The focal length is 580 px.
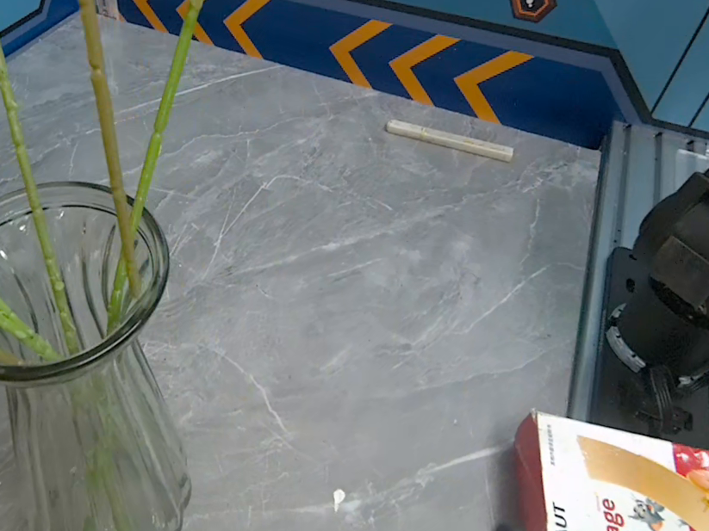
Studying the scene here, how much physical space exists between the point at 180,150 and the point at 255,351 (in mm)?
258

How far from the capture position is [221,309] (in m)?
0.480

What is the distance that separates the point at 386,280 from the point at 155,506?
0.280m

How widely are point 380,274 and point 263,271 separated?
0.103 metres

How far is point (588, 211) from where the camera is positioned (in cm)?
63.7

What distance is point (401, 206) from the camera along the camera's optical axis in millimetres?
600

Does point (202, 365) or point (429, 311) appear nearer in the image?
point (202, 365)

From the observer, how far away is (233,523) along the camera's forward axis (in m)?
0.374

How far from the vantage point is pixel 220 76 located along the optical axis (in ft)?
2.335

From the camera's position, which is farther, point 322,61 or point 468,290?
point 322,61

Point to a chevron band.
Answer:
(381, 52)

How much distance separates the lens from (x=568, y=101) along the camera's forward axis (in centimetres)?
75.2

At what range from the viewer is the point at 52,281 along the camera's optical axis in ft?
0.802

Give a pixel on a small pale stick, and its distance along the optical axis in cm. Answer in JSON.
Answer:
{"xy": [450, 142], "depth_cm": 67.6}

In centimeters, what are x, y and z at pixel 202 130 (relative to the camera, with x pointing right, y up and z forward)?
(-17.5, 14.5, 63.5)

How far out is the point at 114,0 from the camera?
84.0 centimetres

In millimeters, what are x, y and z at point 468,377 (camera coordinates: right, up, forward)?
(79, -78, 483)

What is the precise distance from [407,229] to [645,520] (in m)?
0.276

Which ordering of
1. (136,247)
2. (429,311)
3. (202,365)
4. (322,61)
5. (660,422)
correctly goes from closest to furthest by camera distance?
(136,247) < (202,365) < (660,422) < (429,311) < (322,61)
